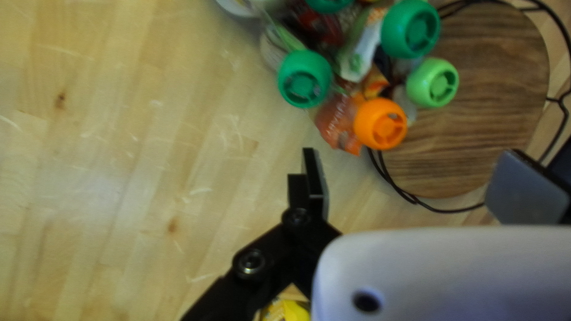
What is the direct line distance between the orange-capped pouch at <380, 123> and the point at <435, 269>? Measure in cm. 13.1 centimeters
Range to the point at <73, 254>? Measure in cm. 35.8 centimeters
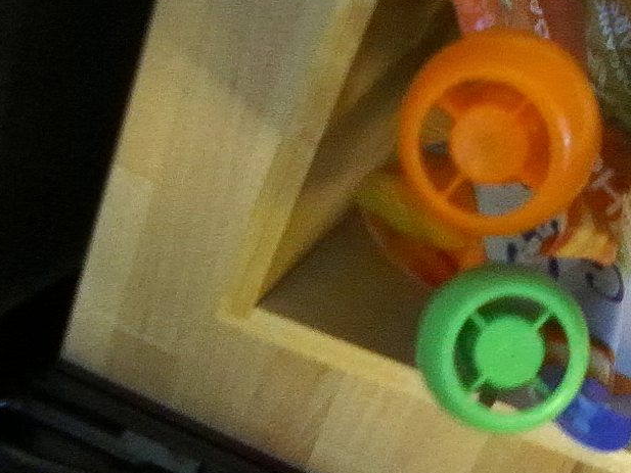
What is the direct line distance between the point at <558, 399> and the light-green-capped pouch at <505, 348>? Measure in cm. 1.3 centimeters
Range to the point at <352, 325>? Measure in cm. 26.6 centimeters
